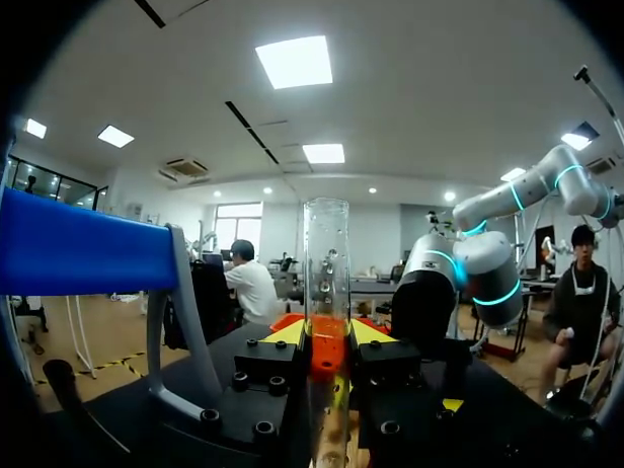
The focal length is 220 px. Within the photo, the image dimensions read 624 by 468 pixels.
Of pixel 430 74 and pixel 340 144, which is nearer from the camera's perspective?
pixel 430 74

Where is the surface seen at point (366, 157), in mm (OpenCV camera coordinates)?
(852, -1233, 3223)

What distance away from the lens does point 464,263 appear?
28.9 centimetres

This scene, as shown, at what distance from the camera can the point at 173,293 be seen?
0.645 ft

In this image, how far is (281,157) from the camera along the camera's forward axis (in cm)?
340.7

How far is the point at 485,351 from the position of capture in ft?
4.936

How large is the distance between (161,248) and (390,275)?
4818 millimetres

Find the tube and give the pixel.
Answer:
(327, 270)

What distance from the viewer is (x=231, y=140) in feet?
9.147

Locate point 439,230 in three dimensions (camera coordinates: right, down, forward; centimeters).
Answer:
(139.8, -4.9, 208.5)

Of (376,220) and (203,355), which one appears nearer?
(203,355)

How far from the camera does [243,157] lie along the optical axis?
11.085 feet

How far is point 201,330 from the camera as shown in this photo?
8.13 inches

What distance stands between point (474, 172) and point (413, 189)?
55.49 inches

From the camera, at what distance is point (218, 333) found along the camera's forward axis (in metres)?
1.028

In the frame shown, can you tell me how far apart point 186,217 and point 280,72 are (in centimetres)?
480.5

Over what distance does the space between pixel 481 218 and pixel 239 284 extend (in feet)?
5.560
